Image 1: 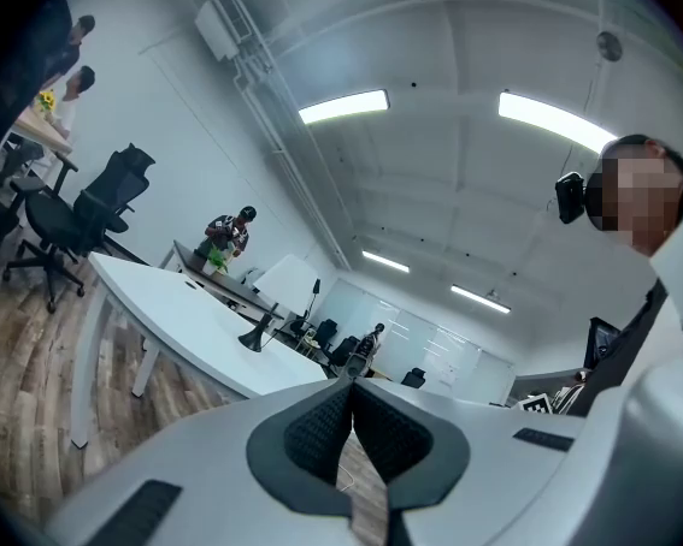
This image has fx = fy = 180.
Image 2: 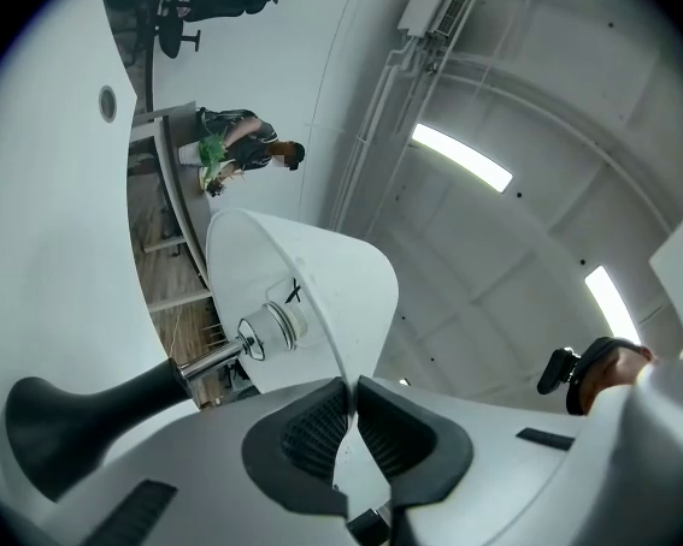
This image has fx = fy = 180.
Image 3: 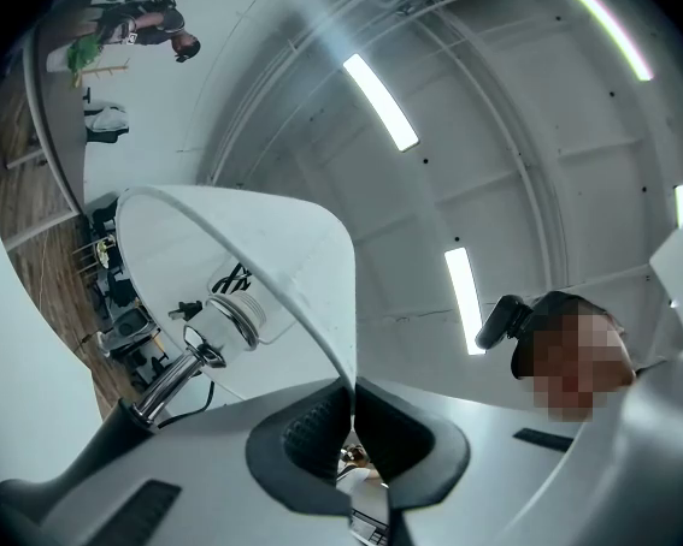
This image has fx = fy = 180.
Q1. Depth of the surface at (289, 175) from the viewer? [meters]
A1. Roughly 3.40 m from the viewpoint.

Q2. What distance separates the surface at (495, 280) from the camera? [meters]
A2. I'd estimate 1.95 m.

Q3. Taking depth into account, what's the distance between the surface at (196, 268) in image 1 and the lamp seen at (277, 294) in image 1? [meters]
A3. Looks like 1.05 m.

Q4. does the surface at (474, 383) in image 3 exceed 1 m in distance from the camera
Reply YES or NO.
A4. YES

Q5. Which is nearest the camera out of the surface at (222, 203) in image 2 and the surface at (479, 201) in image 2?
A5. Looks like the surface at (479, 201) in image 2.

